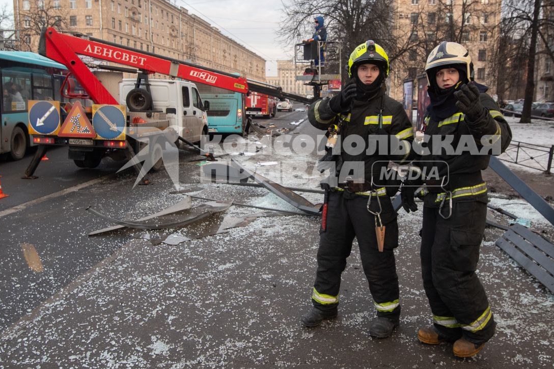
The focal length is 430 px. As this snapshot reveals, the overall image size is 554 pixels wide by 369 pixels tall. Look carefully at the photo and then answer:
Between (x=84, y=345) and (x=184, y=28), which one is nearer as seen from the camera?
(x=84, y=345)

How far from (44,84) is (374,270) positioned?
1404 cm

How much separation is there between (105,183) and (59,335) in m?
6.22

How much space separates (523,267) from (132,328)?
3.91 metres

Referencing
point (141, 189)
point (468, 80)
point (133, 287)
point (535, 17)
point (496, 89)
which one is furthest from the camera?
point (496, 89)

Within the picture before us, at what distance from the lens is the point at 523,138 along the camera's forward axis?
1876cm

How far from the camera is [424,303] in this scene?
3.85 m

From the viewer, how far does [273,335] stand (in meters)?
3.40

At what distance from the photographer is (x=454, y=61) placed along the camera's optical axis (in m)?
2.78

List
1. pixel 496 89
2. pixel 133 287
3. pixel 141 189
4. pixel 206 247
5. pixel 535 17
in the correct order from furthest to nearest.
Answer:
1. pixel 496 89
2. pixel 535 17
3. pixel 141 189
4. pixel 206 247
5. pixel 133 287

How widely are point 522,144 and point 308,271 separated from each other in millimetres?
10196

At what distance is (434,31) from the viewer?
105 feet

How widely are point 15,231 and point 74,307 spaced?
275 cm

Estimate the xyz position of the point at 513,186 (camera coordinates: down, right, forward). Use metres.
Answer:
(0.01, 2.13, 3.73)

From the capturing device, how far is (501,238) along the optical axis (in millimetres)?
5241

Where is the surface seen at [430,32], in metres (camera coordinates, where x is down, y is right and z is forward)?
(-12.26, 12.43, 33.17)

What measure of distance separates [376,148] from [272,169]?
26.1 feet

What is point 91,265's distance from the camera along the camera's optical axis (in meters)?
4.86

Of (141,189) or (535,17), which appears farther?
(535,17)

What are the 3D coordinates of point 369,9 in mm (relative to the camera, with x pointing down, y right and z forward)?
(-10843, 5772, 25652)

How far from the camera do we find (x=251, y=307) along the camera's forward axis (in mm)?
3862

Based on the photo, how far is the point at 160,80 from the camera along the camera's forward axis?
1279 cm

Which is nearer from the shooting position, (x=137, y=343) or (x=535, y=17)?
(x=137, y=343)
